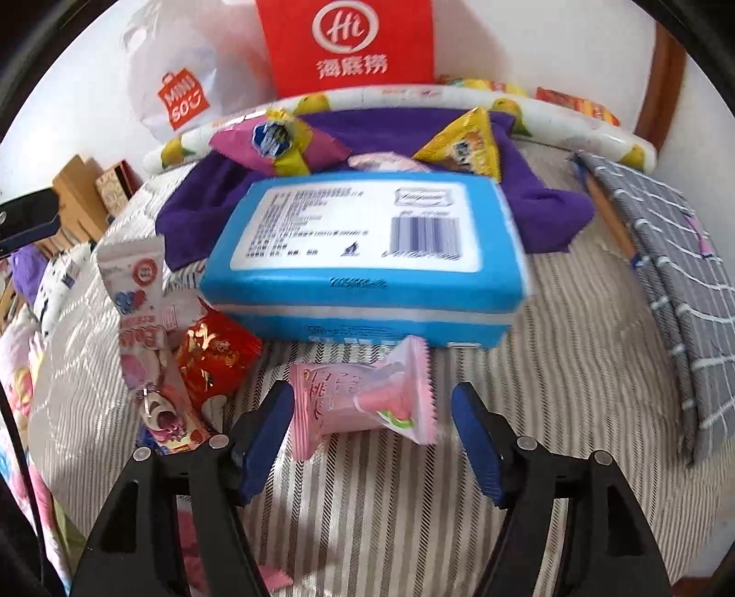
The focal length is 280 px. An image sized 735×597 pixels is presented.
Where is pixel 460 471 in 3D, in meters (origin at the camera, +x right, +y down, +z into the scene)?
(0.043, 0.078, 0.119)

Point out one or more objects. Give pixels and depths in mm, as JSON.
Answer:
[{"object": "blue-and-white rectangular tissue pack", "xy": [367, 257], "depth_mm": 116}, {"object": "pink peach-candy wrapper", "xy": [367, 395], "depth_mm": 114}]

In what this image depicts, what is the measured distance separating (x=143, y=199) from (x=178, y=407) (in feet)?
1.385

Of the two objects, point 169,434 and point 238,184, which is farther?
point 238,184

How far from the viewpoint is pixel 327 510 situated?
113 mm

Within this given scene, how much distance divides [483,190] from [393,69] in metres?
0.295

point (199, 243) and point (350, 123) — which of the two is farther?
point (350, 123)

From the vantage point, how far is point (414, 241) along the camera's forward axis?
0.389 ft

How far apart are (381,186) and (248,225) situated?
0.245ft

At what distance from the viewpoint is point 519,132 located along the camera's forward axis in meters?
0.283

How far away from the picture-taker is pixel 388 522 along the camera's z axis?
108 mm

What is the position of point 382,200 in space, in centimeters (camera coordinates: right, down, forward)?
(0.5, -5.6, 13.4)

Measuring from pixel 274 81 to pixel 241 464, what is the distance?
46.0 centimetres

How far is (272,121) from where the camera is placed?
0.623ft

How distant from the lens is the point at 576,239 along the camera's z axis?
7.66 inches

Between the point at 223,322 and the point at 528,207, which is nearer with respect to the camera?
the point at 223,322

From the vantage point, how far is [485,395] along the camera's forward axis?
13.7 cm

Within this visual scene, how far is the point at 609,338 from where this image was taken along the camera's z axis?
5.72 inches
